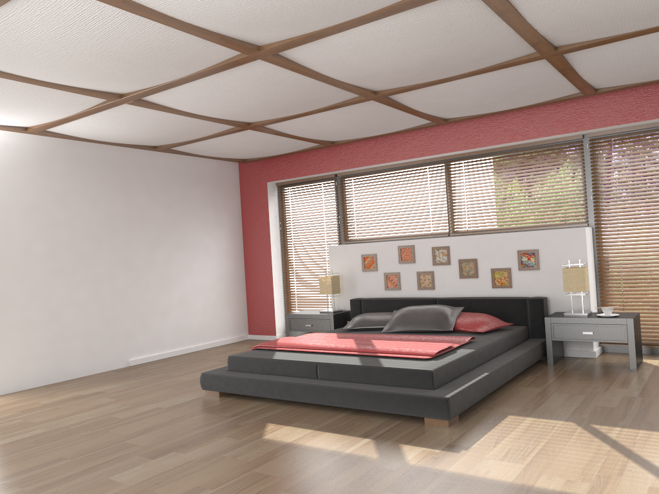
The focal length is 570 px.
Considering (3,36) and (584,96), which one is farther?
(584,96)

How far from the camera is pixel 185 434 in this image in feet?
12.0

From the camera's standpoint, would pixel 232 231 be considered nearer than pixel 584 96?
No

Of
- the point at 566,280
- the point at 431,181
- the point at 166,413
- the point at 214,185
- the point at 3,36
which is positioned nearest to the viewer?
the point at 3,36

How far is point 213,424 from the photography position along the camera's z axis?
3842mm

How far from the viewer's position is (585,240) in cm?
525

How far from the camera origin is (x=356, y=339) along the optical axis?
4814 mm

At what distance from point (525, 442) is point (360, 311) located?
3.43 metres

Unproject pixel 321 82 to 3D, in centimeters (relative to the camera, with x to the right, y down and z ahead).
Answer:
(-6, -122, 420)

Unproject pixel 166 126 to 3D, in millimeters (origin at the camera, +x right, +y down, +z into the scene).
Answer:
(-1468, -1086, 5134)

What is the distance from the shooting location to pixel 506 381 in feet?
14.1

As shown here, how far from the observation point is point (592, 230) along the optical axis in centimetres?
549

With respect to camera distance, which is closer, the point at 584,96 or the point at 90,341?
the point at 584,96

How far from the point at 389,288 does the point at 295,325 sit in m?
1.19

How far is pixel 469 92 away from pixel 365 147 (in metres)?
2.19

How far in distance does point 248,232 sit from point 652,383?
5.16 metres

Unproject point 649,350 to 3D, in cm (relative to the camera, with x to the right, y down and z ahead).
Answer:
(294, 96, 524)

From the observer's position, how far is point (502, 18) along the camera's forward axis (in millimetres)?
3212

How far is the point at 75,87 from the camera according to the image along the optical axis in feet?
13.1

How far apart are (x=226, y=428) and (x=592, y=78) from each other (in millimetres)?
3829

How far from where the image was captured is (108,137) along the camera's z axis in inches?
215

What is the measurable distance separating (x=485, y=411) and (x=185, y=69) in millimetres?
2983

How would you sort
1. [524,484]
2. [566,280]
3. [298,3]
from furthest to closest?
[566,280] → [298,3] → [524,484]
